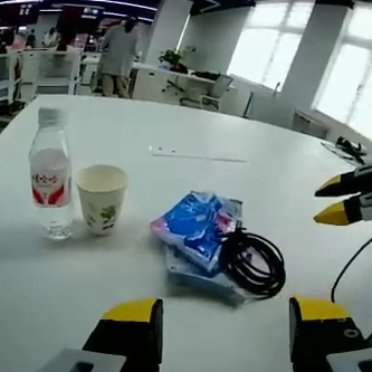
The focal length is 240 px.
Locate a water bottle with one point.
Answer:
(50, 172)

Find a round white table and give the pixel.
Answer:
(7,288)

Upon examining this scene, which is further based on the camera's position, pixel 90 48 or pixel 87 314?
pixel 90 48

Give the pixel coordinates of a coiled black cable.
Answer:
(253, 261)

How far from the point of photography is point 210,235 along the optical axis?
341 millimetres

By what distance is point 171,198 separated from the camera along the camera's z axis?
44.4 centimetres

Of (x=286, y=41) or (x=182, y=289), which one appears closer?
(x=182, y=289)

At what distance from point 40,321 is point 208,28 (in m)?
6.513

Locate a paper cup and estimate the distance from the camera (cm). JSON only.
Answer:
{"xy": [101, 197], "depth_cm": 28.0}

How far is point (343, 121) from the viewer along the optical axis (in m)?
2.355

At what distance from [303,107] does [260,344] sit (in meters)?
3.331

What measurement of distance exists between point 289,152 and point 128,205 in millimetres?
786

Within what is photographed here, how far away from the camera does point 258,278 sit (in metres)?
0.296

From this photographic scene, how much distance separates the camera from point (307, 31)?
2.654 metres

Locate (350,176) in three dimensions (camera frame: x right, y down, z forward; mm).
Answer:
(231, -17, 276)

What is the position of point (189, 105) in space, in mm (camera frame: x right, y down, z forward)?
(24, -1253, 3551)

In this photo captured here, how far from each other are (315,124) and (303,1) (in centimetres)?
246.0

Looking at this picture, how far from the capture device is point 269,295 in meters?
0.288

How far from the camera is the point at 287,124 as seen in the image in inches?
75.83

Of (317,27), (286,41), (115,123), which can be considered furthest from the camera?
(286,41)

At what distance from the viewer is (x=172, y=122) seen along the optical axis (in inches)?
34.11
